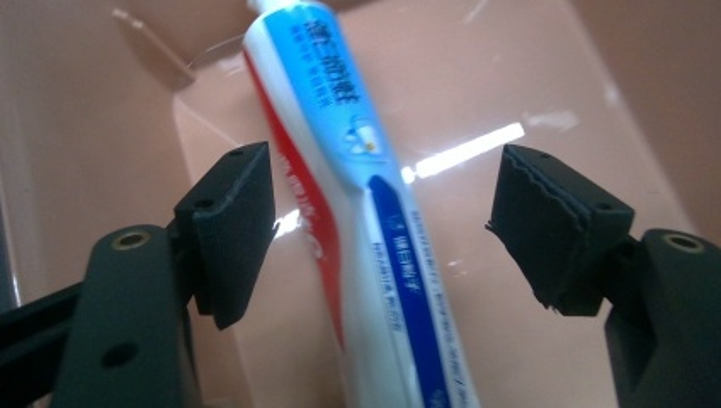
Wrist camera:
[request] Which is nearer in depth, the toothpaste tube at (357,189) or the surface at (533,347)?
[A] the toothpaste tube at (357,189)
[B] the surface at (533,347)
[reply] [A]
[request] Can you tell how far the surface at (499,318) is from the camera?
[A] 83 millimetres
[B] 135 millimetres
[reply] [B]
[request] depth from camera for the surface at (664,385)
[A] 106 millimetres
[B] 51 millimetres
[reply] [B]
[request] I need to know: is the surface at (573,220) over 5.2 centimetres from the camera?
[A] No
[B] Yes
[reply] [B]
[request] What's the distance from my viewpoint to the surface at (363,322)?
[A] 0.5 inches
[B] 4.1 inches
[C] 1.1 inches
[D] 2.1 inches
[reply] [B]
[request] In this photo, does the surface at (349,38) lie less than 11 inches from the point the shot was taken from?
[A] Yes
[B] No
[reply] [A]
